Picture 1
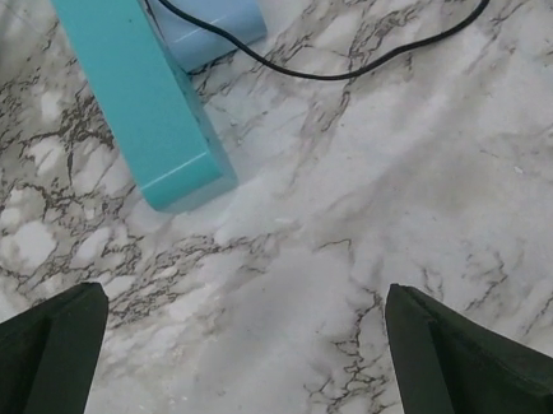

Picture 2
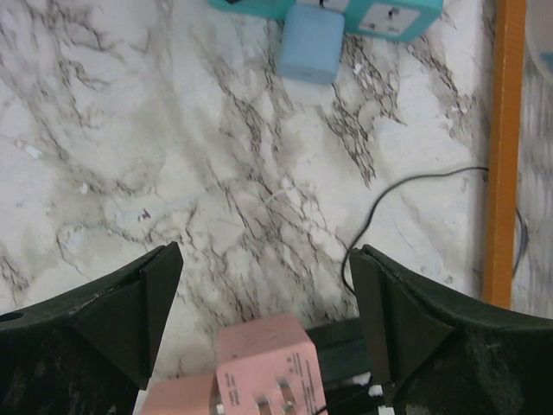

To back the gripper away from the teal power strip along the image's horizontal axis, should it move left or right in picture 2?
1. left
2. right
1.
